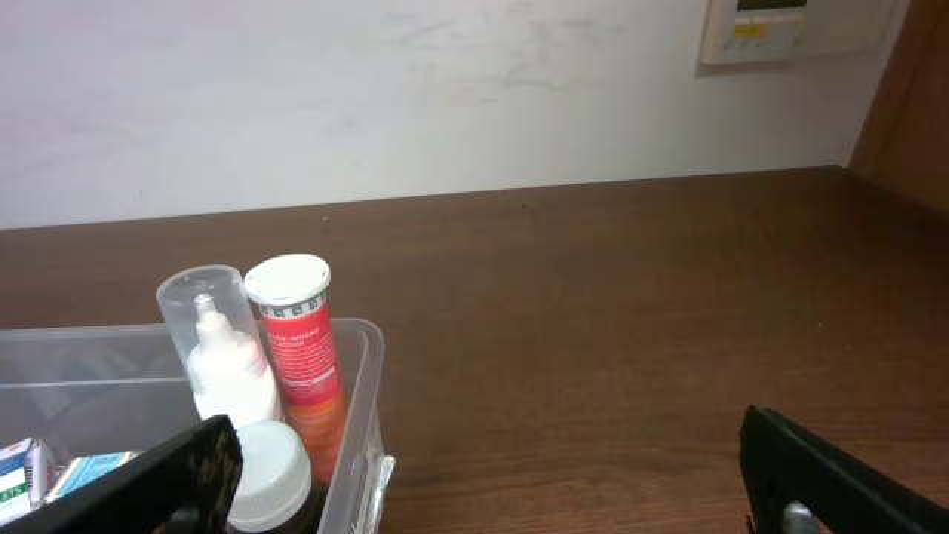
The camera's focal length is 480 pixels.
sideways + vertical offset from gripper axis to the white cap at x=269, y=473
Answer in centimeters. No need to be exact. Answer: Left: 6 cm, then down: 5 cm
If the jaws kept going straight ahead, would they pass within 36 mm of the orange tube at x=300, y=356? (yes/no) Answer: No
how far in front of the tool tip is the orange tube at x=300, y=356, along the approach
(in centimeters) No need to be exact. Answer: 10 cm
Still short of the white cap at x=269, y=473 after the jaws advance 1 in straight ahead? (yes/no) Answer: Yes
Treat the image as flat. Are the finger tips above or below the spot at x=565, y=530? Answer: Above
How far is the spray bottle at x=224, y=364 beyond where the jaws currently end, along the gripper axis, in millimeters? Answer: 82 mm
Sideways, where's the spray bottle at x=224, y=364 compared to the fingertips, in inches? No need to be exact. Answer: Left: 4 in
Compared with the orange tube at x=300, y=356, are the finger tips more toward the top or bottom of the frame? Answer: Bottom
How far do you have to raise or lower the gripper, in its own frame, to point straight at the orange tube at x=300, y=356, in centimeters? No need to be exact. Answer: Down: 5 cm
